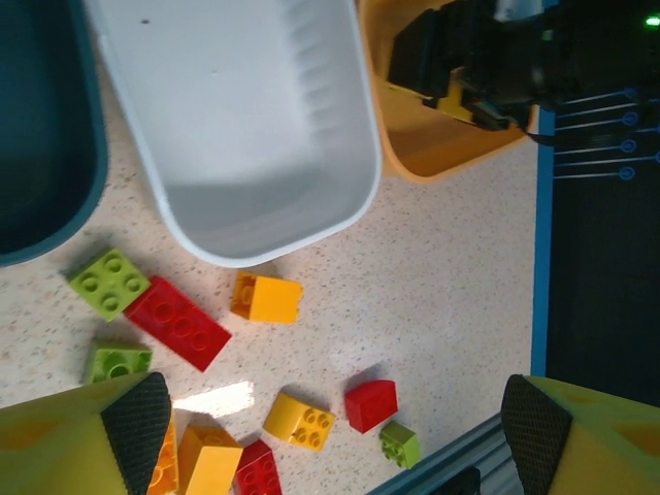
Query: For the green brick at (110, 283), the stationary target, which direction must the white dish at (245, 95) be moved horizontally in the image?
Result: Left.
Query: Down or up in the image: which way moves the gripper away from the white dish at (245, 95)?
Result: Down.
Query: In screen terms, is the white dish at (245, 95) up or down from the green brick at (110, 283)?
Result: Up.
